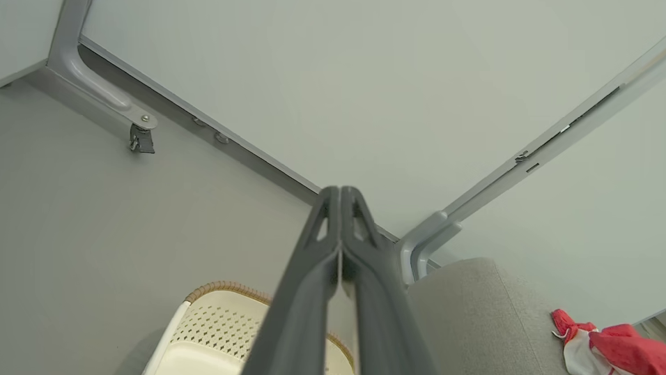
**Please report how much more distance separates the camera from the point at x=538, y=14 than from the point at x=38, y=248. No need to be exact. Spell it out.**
Seventeen centimetres

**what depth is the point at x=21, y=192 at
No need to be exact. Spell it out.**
Fifty-one centimetres

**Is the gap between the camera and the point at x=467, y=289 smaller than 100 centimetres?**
Yes

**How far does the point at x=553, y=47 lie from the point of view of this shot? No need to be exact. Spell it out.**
Sixty-eight centimetres

